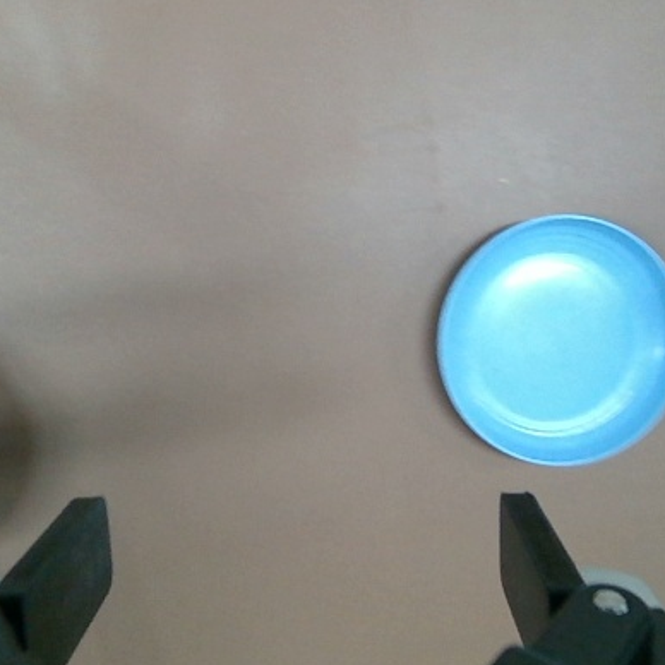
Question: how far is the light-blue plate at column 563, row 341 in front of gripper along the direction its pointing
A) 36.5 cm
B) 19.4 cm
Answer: A)

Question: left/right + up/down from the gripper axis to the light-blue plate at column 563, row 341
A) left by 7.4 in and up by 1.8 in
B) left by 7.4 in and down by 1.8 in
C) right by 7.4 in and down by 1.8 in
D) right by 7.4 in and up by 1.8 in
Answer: C)

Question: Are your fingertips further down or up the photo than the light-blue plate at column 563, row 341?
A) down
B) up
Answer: A)

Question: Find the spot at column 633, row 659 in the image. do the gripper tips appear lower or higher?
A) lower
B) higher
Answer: B)

